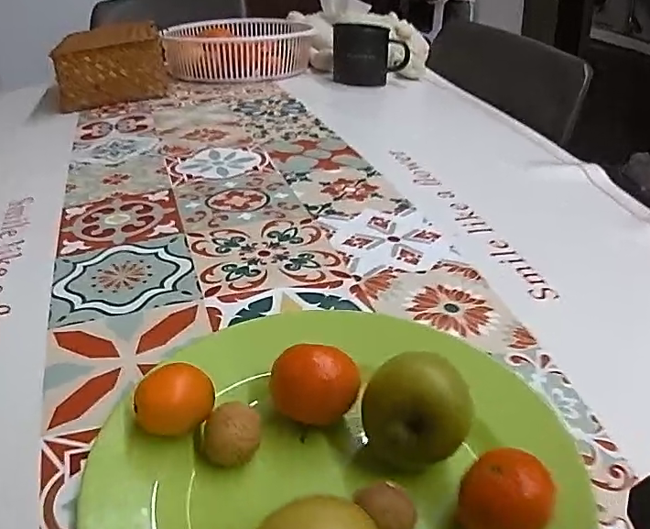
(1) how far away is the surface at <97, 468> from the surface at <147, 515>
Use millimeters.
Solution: 31
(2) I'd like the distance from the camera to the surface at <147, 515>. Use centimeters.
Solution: 19.8
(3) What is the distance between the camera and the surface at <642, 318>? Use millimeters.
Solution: 377
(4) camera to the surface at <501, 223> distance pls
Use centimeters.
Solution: 47.6
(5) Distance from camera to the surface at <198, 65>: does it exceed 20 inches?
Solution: Yes.
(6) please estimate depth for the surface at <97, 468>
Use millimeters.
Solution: 208
